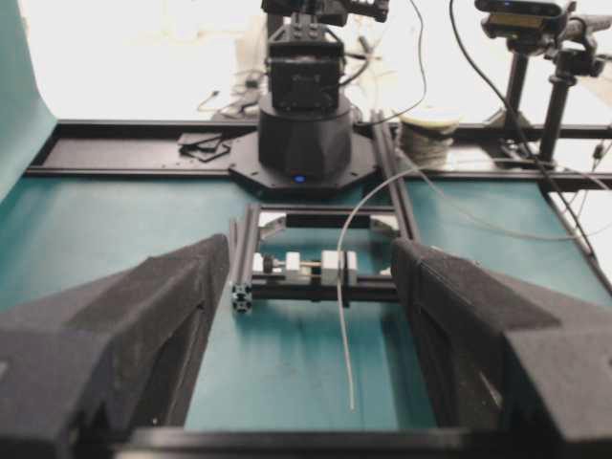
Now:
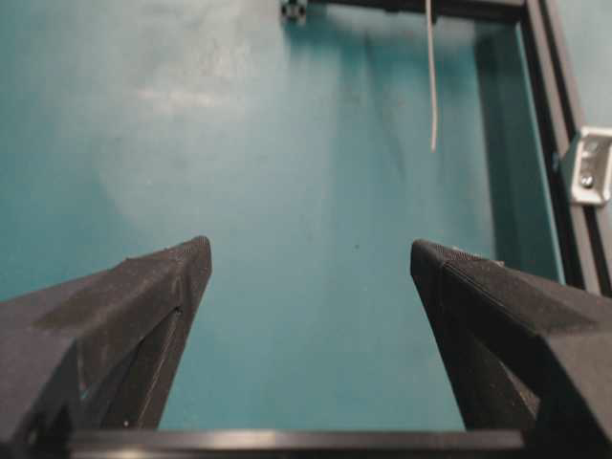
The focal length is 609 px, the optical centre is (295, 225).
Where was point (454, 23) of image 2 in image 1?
[365, 306]
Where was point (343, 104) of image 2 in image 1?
[284, 375]
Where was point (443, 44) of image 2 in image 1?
[356, 322]
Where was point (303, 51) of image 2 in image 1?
[251, 334]
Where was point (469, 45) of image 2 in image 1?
[376, 320]
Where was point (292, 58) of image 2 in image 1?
[243, 342]
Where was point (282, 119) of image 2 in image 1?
[237, 391]
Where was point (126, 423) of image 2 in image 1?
on the gripper
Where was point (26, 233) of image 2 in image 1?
out of view
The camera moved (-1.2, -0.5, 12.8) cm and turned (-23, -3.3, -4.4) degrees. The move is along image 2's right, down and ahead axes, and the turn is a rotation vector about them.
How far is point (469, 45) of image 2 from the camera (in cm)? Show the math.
Same point in image 1: (376, 320)
Lens distortion: small
With the camera's turn undone = (376, 320) rotated by (23, 3.3, 4.4) degrees = (416, 79)
Parallax in x = 416 - 469 = -53 px
Pixels from centre = 416 - 295 = 121 px
Depth = (focal length * move right - pixels from centre * move ahead) / parallax = (609 * (-1.2) - 121 * 12.8) / (-53) = (-730.8 - 1548.8) / (-53) = -2279.6 / (-53) = 43.0 cm
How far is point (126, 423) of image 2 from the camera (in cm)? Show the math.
Same point in image 1: it moves with the camera, so can't triangulate
Depth by eye ≈ 12.2 cm
